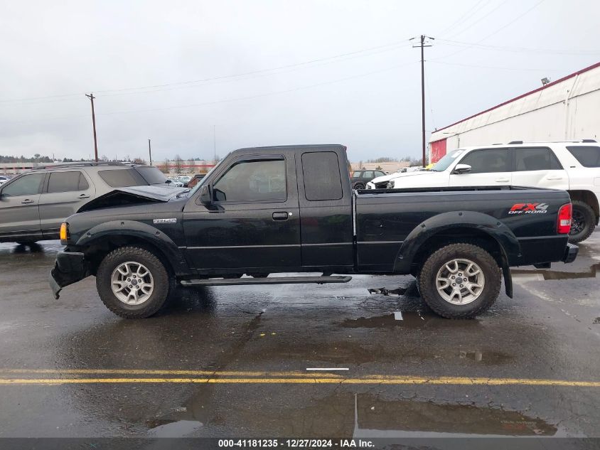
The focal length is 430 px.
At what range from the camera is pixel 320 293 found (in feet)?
20.1

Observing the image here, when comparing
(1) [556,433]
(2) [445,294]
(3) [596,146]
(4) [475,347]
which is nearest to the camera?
(1) [556,433]

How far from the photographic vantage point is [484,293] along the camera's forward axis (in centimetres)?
483

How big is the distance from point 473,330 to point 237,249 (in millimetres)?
2739

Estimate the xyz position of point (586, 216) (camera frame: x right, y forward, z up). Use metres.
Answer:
(5.90, 8.85, 0.18)

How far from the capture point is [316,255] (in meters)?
4.94

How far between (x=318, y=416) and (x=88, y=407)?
1.76m

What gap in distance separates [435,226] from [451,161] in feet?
18.4

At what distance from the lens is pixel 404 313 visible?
203 inches

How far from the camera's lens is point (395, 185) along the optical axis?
944 centimetres

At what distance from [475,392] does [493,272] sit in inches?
71.4

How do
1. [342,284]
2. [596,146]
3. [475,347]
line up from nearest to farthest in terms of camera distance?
1. [475,347]
2. [342,284]
3. [596,146]

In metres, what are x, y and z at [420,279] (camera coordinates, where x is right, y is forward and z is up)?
(1.39, 4.93, -0.62)

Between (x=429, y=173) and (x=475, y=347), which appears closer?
(x=475, y=347)

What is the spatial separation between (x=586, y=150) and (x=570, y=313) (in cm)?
557

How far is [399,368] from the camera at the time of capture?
3.76 metres

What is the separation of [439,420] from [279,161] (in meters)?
3.19

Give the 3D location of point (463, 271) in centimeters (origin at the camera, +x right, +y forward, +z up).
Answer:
(188, 491, -53)

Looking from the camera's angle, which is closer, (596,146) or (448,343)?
(448,343)

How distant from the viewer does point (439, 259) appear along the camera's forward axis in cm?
485

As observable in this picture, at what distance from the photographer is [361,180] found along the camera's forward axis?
2238 centimetres

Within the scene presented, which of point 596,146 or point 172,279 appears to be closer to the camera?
point 172,279

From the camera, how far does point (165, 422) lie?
9.96 feet
